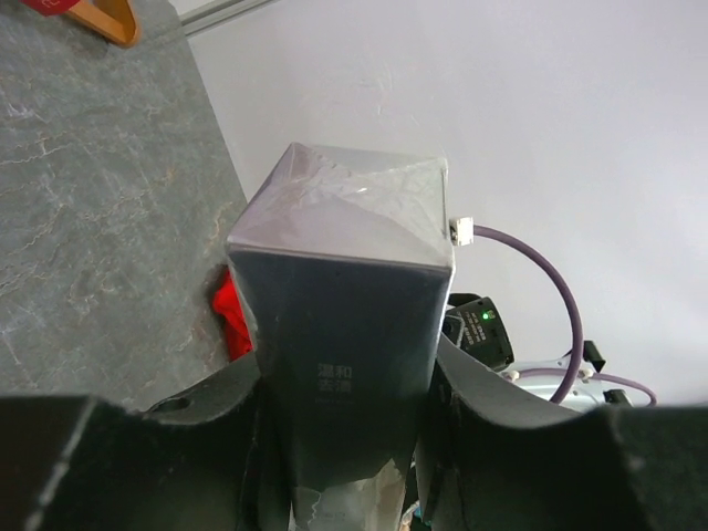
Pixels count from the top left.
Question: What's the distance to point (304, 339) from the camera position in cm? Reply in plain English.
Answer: 7.7 centimetres from the camera.

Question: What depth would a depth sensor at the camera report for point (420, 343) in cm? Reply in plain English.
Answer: Roughly 7.8 centimetres.

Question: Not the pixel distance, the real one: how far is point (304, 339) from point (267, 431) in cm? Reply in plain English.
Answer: Roughly 2.1 centimetres in a straight line.

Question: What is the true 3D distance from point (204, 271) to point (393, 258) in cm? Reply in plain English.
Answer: About 50.9 centimetres, straight-line.

